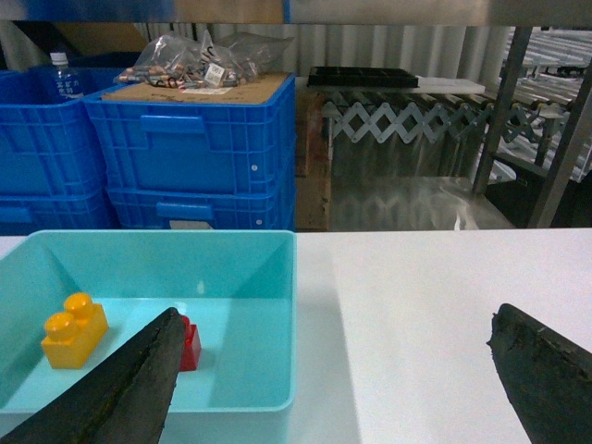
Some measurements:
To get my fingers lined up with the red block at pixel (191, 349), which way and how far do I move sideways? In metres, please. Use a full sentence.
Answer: The TCP must translate sideways to align with the red block at pixel (191, 349), by 0.122 m left.
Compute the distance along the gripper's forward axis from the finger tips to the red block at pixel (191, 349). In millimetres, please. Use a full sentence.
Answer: To be level with the red block at pixel (191, 349), the gripper must still advance 187 mm.
